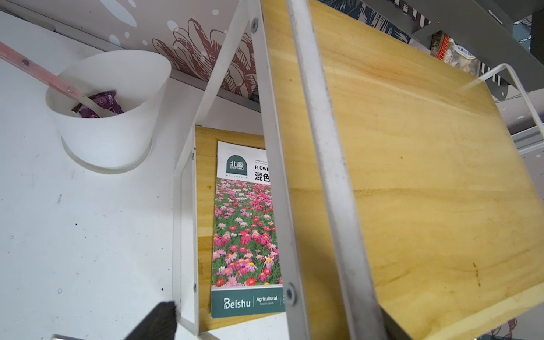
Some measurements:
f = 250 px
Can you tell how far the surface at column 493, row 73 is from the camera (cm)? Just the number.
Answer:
29.5
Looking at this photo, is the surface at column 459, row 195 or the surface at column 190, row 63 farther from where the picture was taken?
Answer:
surface at column 190, row 63
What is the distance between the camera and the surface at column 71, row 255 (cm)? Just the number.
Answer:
31.7
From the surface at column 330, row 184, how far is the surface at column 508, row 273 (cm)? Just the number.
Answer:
18.0
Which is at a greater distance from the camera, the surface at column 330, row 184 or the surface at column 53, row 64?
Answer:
surface at column 53, row 64
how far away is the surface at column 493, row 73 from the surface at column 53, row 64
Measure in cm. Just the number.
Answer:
61.3
